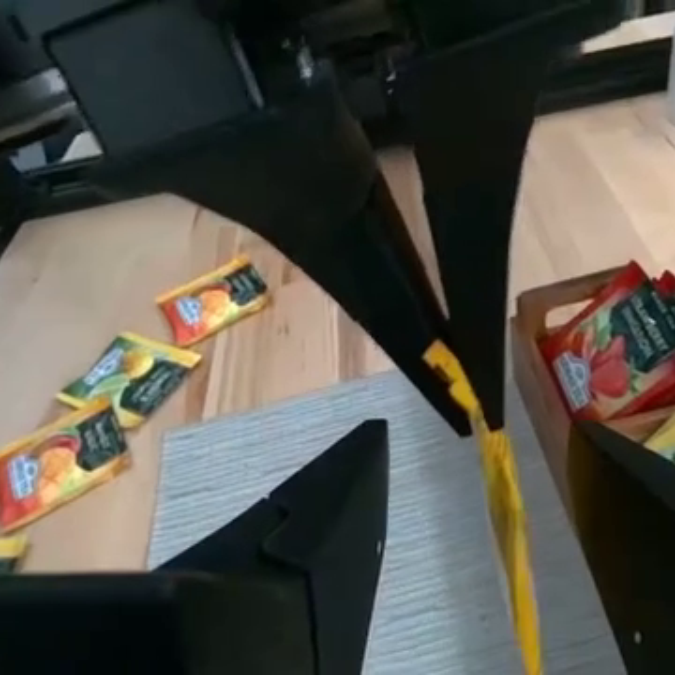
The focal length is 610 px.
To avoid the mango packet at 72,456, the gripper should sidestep right.
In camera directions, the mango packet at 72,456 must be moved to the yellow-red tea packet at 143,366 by 23 mm right, 53 mm up and 45 mm forward.
